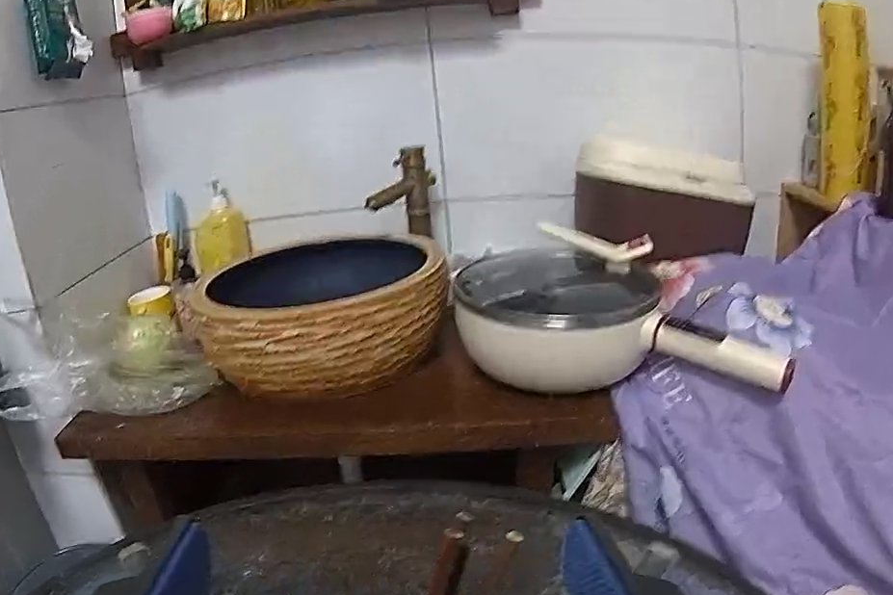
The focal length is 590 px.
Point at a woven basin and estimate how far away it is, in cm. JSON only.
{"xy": [324, 312], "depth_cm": 71.5}
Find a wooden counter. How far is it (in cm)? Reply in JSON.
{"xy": [338, 427], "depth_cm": 74.3}
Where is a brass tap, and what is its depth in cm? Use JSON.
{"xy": [410, 187], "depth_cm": 96.4}
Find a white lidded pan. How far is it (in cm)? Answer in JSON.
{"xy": [555, 331], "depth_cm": 67.1}
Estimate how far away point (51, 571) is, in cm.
89.0
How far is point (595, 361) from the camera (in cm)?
68.6
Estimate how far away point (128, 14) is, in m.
0.856
